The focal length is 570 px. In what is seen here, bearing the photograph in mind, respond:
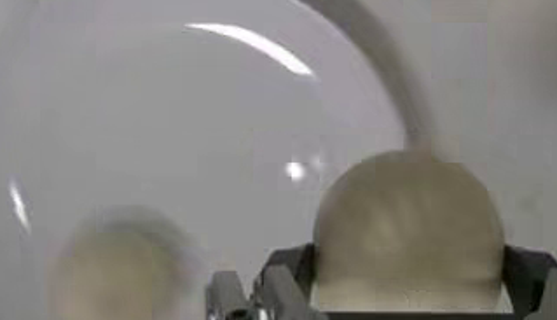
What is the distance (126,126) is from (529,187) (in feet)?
1.014

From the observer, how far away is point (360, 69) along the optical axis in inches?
15.54

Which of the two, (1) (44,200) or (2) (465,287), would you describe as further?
(1) (44,200)

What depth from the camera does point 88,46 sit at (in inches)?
15.97

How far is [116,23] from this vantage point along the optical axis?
0.398 m

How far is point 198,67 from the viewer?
409 millimetres

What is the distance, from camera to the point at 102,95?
419 millimetres

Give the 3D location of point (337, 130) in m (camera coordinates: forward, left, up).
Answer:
(0.413, -0.044, 0.022)

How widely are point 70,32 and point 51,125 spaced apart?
6.8 cm

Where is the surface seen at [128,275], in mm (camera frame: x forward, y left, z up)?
(445, 105, -82)

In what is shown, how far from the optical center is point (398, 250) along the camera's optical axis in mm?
204

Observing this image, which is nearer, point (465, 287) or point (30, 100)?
point (465, 287)

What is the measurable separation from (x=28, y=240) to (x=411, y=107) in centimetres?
29.3

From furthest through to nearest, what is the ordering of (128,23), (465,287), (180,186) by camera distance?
(180,186)
(128,23)
(465,287)

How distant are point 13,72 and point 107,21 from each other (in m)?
0.071

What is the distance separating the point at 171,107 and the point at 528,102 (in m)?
0.265

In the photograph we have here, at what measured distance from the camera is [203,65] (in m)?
0.408

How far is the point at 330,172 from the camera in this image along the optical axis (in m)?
0.428

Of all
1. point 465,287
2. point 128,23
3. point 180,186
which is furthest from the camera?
point 180,186

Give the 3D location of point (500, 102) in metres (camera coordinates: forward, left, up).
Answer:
(0.416, -0.170, 0.044)

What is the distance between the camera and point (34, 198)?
44.3 centimetres

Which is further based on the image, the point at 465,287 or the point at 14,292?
the point at 14,292

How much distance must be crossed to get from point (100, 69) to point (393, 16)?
0.675 feet
